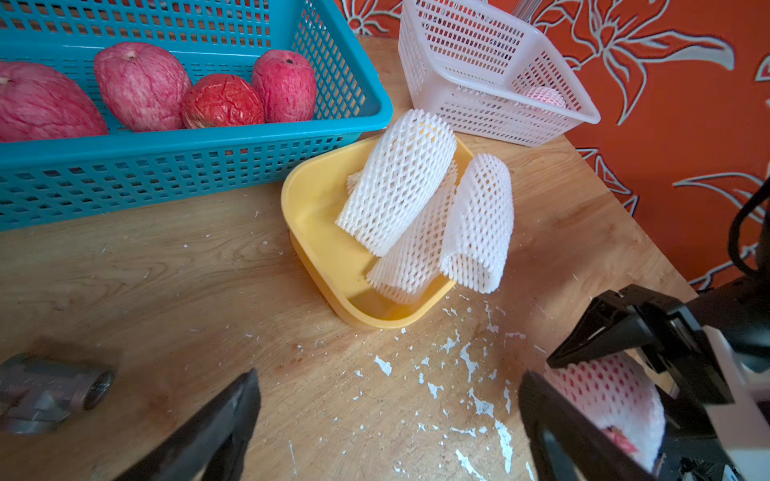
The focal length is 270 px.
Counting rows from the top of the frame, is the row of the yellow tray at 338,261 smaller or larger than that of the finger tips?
smaller
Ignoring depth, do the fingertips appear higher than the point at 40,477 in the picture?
yes
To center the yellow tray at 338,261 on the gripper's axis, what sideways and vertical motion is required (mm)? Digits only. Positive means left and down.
(+53, +62)
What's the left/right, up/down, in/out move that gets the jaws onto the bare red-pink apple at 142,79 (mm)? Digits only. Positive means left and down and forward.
(+207, -94, +193)
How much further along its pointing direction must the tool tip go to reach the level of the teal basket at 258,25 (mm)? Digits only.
359
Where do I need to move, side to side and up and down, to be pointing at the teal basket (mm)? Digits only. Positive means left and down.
(+169, -154)
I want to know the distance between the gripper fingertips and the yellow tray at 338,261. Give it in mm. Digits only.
191
